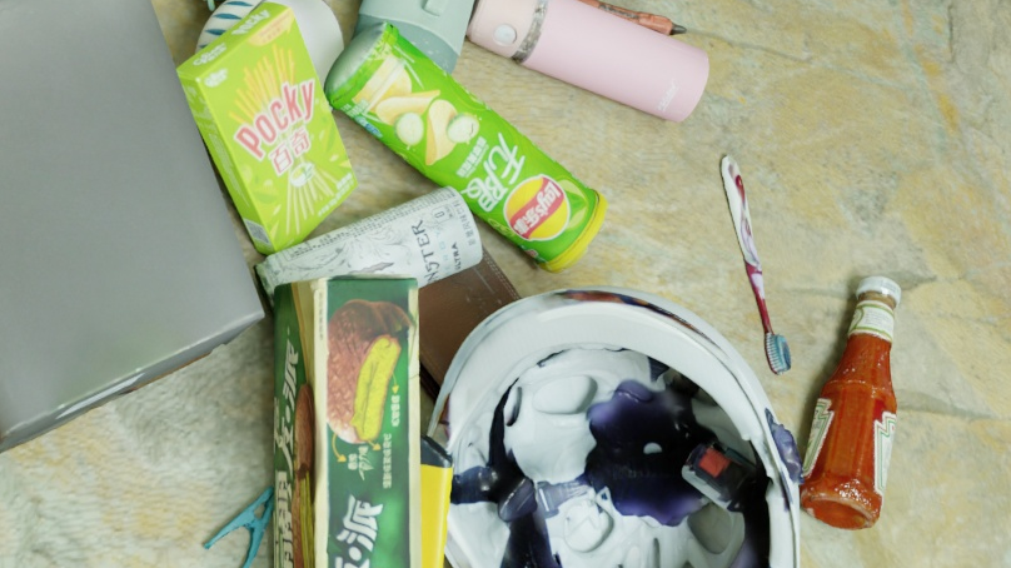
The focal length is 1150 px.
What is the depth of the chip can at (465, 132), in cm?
82.0
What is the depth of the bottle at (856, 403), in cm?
89.2
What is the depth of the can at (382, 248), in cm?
77.3
